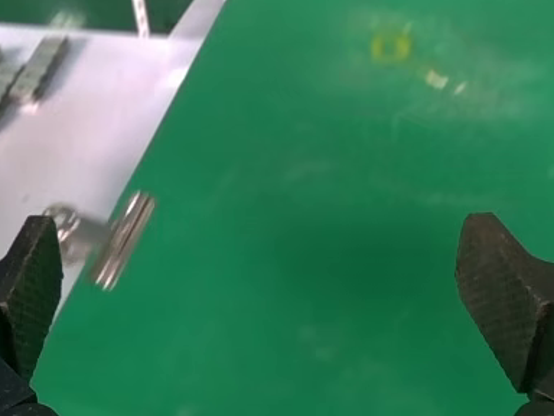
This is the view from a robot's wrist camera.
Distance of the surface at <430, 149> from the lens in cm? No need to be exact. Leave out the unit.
44
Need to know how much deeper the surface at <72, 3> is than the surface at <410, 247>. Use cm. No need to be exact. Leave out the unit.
168
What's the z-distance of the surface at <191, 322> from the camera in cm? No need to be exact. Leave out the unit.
34
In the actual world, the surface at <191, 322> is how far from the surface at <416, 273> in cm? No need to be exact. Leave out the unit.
13
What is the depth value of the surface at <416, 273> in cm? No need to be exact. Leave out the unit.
37
